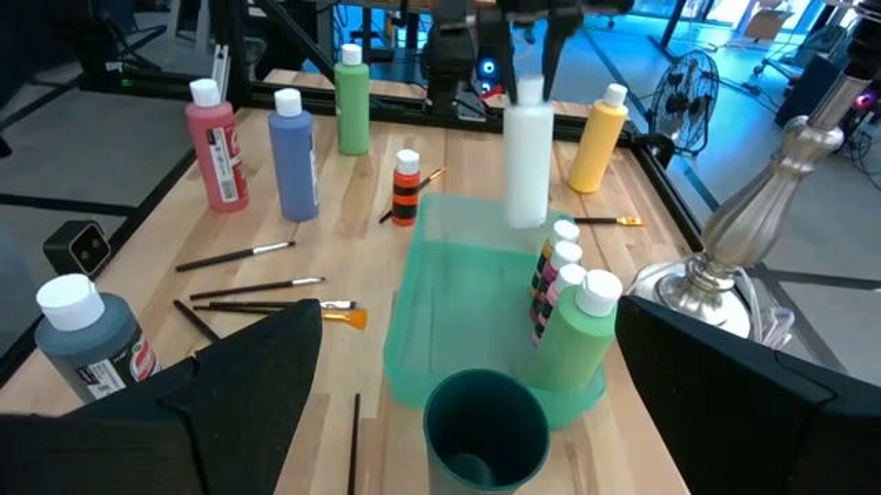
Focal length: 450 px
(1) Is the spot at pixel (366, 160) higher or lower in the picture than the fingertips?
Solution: higher
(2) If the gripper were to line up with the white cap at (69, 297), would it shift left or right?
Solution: left
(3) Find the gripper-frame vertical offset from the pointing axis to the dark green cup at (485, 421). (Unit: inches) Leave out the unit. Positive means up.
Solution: -7.6
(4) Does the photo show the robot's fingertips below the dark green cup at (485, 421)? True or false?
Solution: false
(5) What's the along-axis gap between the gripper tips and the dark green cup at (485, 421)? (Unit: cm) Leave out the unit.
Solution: 17.7
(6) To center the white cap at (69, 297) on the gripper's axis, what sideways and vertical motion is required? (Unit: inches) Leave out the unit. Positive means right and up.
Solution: -8.8, -2.5
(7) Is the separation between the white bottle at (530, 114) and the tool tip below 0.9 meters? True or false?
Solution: true
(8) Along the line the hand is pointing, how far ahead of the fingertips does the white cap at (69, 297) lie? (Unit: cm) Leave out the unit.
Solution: 13.1
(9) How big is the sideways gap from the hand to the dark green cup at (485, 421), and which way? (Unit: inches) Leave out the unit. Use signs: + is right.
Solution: 1.0
